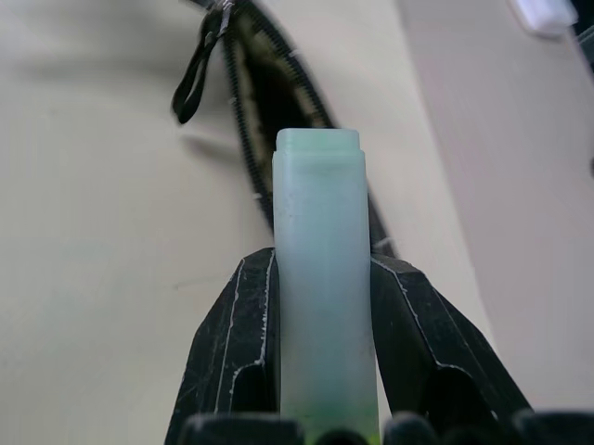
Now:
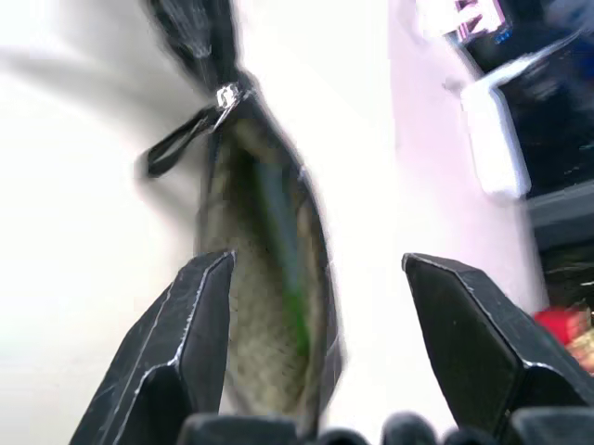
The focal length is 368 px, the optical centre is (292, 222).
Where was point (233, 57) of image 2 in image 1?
out of view
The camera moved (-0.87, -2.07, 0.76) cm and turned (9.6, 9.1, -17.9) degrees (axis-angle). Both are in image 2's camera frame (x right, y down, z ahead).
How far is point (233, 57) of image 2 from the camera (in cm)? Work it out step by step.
Same point in image 1: out of view, so can't triangulate
Depth ~ 16.3 cm
